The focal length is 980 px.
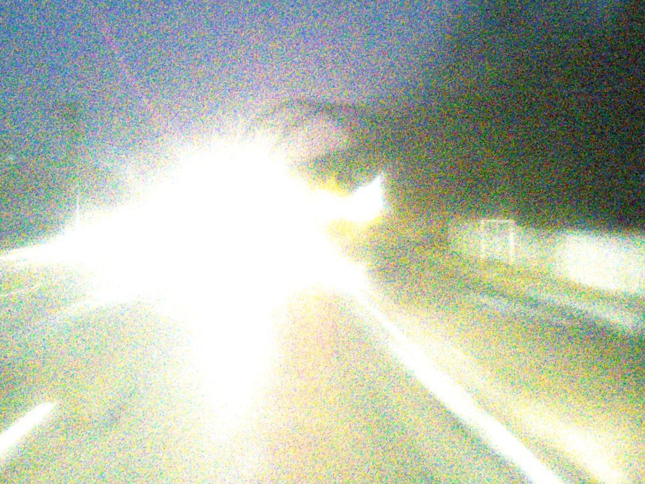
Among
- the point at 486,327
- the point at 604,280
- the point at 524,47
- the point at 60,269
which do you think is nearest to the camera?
the point at 486,327

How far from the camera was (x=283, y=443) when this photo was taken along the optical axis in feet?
22.7

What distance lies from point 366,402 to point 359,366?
1.97 meters

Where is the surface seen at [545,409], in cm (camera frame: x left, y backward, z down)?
(-165, -737, 118)

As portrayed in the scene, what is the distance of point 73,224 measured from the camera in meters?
40.6

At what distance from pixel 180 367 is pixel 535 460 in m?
4.93

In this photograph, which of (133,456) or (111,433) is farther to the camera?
(111,433)

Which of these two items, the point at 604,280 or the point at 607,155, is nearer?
the point at 604,280

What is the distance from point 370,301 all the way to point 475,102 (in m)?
16.4

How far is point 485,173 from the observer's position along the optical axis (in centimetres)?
3529

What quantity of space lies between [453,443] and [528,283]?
12936mm

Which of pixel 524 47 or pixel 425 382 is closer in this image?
pixel 425 382

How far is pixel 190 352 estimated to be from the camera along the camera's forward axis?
1117cm

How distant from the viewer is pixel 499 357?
32.1ft

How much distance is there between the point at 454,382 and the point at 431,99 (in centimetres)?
2543

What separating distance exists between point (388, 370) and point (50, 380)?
3.38 meters

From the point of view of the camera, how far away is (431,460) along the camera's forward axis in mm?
6345

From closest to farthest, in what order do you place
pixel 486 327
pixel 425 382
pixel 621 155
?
pixel 425 382 → pixel 486 327 → pixel 621 155

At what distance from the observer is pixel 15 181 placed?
40.6 meters

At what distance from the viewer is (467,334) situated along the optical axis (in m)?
11.6

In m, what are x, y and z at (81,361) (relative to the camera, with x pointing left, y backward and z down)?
(2.68, -10.82, 1.26)

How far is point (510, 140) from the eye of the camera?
37.2 m

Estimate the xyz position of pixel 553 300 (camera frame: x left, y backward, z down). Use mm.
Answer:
(-3841, -16530, 937)
